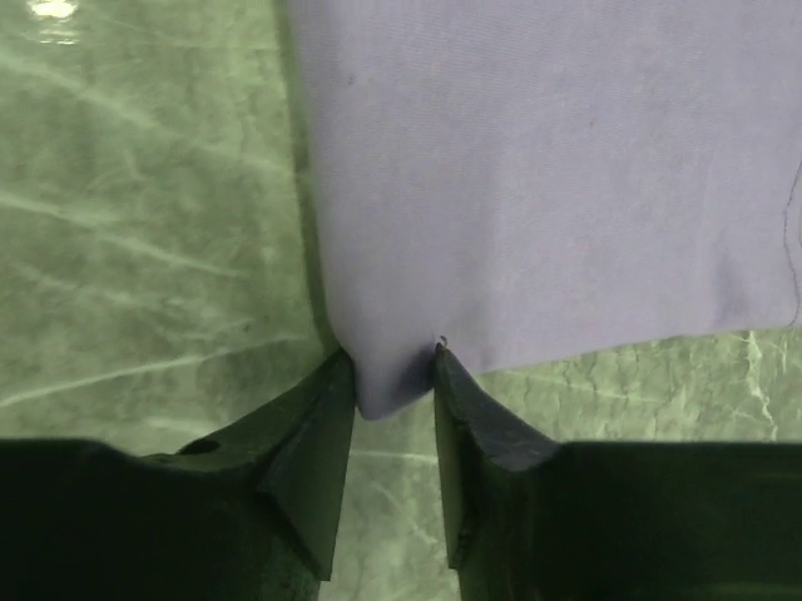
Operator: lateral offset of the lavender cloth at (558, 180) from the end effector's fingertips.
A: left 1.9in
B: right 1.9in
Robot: B: right 1.9in
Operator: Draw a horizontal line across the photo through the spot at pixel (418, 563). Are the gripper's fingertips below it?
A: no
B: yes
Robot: A: no
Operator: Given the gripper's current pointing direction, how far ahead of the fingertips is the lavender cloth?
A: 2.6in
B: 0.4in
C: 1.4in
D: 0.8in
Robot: C: 1.4in
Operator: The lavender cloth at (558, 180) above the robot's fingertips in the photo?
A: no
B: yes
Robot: B: yes
